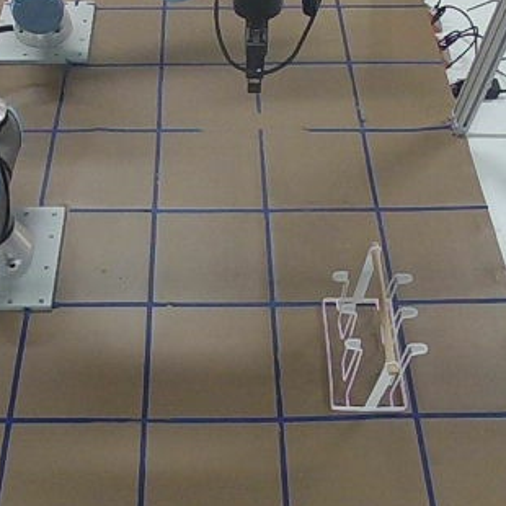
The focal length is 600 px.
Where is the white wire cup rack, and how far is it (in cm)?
(368, 361), 111.5 cm
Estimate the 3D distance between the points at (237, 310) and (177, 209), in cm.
28.2
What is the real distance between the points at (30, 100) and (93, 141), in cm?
21.6
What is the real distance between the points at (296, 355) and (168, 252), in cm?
34.4
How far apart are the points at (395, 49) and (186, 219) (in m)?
0.774
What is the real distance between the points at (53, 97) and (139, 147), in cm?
27.8
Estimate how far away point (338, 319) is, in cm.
115.7
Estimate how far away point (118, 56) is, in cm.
155.9
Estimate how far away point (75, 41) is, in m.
1.561
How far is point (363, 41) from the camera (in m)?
1.573
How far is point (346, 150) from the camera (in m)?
1.382
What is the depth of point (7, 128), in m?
1.095
